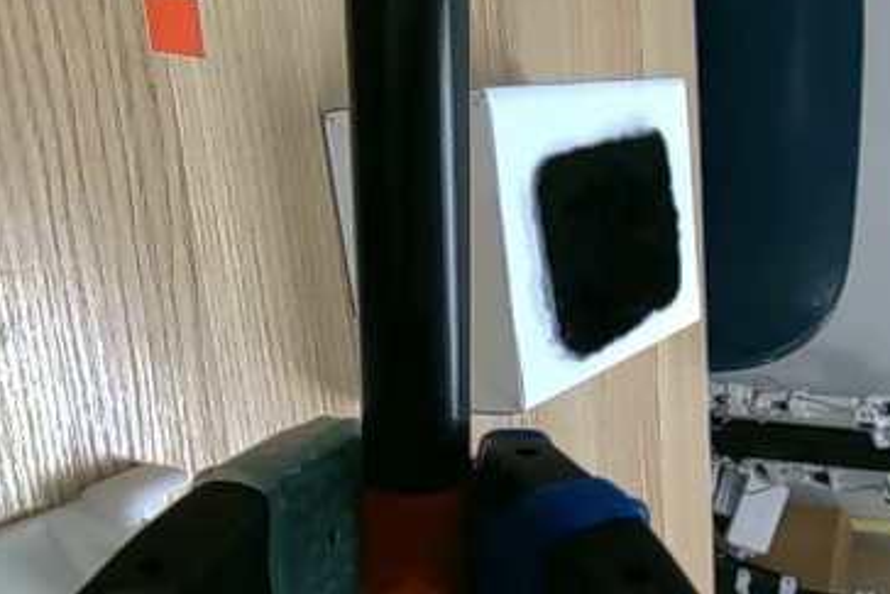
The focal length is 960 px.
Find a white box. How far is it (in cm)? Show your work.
Pixel: (522, 123)
Edge pixels: (572, 83), (587, 376)
Size in pixels = √((587 - 572)² + (376 - 83)²) = 293 px
True size ≈ 11.0 cm
Depth = focal length × true size / size in pixels = 960 × 11.0 / 293 = 36.0 cm
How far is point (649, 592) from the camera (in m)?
0.09
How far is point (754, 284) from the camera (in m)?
0.65
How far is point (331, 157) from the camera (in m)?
0.36
